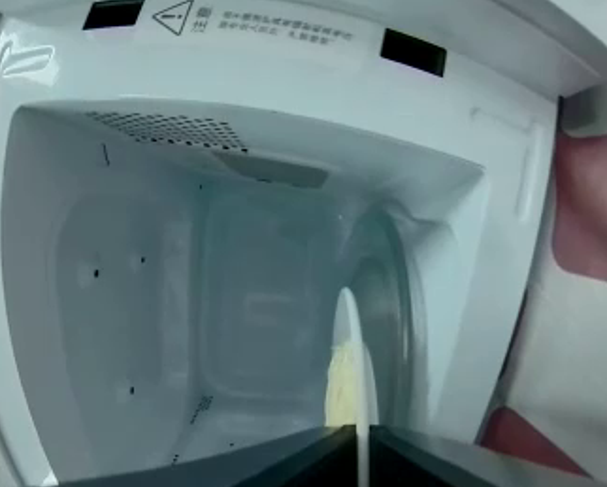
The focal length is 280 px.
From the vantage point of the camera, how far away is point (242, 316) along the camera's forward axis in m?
0.354

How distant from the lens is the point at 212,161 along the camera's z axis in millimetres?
205

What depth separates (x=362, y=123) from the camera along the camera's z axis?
8.6 cm

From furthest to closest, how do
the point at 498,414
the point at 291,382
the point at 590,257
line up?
1. the point at 291,382
2. the point at 498,414
3. the point at 590,257

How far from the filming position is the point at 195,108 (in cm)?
9.3

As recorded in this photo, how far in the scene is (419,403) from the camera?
10.6 cm

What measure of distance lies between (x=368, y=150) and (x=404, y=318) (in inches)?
3.11

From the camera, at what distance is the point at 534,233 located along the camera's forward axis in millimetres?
89

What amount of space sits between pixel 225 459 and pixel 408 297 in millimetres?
104

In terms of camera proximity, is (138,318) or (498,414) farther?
(138,318)

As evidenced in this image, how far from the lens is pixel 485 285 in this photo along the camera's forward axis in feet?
0.298

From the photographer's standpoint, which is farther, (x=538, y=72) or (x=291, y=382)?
(x=291, y=382)

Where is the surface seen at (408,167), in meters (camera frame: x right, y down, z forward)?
(0.043, -0.033, 0.114)

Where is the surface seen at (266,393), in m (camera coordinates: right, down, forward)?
(-0.057, 0.202, 0.361)

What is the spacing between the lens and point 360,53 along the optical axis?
0.083m

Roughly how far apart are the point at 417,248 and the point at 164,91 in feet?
0.409

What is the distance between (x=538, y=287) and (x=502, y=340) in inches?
1.39
